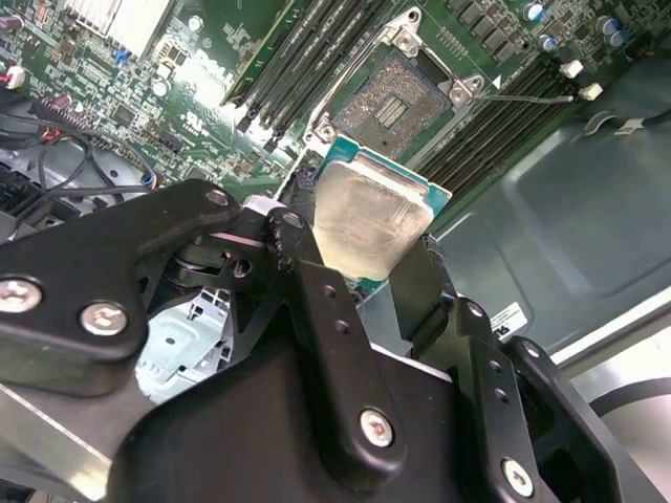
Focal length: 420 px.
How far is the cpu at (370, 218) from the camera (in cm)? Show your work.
Actual size ≈ 4.1 cm
Edges: (314, 188), (413, 242)
Size in pixels = √((413 - 314)² + (242 - 188)²) = 113 px
Depth = focal length · actual size / size in pixels = 420 · 4.1 / 113 = 15.2 cm
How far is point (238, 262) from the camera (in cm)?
10.8
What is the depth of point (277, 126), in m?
0.27
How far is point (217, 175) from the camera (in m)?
0.29
